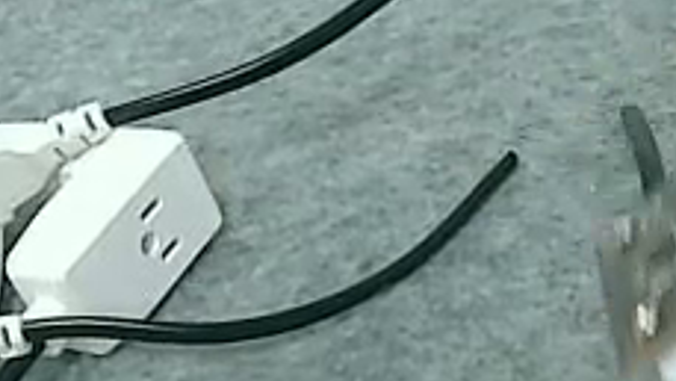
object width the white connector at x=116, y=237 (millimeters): 34
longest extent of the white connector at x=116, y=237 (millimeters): 50
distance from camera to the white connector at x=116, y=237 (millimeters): 291
